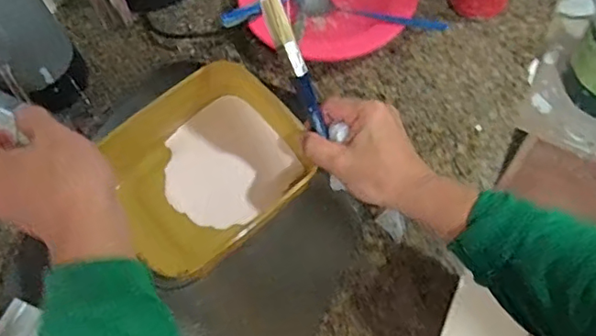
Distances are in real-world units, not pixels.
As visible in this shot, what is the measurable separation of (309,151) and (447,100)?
215 millimetres

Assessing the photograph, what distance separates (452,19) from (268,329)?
0.459m

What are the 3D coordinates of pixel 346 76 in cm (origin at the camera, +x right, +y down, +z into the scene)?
(5.9, -11.1, 67.3)

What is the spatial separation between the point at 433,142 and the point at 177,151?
286 millimetres

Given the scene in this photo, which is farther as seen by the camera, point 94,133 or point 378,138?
point 94,133

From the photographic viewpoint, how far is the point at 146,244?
0.573m

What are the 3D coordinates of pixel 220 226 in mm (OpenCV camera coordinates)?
(-81, 61, 583)

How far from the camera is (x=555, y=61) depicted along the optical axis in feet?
3.360

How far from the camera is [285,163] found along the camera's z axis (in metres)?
0.600

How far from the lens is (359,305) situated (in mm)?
544

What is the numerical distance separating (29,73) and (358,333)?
1.440 feet

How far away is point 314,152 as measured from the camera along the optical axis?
52.0 centimetres

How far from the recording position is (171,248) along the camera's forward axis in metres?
0.573

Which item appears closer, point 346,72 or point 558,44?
point 346,72

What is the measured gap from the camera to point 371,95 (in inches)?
25.87

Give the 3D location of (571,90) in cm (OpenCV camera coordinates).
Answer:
(49.2, -13.9, 98.4)

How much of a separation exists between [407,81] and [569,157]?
507 millimetres

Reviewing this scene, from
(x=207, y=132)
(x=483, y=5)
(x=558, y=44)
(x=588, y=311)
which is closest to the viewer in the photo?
(x=588, y=311)

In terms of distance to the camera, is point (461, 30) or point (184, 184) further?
point (461, 30)

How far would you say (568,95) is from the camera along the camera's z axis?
0.991 metres

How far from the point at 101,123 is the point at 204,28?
0.177 metres

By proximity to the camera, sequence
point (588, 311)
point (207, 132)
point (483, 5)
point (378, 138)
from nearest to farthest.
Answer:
point (588, 311) → point (378, 138) → point (207, 132) → point (483, 5)

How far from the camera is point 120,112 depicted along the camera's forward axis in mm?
690
